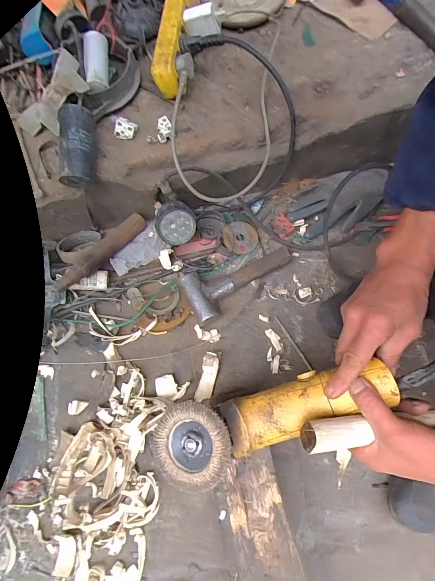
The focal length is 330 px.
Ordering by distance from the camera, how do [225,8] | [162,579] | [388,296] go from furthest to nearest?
[225,8] > [162,579] > [388,296]

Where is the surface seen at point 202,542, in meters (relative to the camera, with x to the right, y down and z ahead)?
(-0.022, 0.370, 0.480)

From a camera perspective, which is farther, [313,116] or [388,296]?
[313,116]

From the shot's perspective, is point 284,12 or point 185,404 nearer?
point 185,404

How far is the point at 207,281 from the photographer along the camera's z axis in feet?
1.904

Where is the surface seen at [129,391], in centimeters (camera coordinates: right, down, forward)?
(-14.5, 16.7, 54.1)

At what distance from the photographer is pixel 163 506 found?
0.495 m

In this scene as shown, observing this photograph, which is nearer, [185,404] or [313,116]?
[185,404]

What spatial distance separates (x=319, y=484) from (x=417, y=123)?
492 mm

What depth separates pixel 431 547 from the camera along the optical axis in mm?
467

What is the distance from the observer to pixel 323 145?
554mm

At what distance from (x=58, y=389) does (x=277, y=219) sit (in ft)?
1.603

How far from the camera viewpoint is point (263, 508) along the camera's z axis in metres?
0.435

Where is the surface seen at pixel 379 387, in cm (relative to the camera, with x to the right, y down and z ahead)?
(17.3, 10.3, 34.9)

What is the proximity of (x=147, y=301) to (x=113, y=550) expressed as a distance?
0.372m

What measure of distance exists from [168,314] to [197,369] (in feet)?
0.344

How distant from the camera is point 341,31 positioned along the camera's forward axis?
53.6cm

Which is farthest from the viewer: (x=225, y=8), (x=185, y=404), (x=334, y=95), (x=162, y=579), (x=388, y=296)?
(x=225, y=8)

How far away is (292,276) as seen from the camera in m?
0.592

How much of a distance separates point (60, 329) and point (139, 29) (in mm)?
534

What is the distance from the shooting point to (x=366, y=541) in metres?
0.470

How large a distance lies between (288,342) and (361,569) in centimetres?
33.0

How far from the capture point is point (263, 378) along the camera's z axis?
541 millimetres
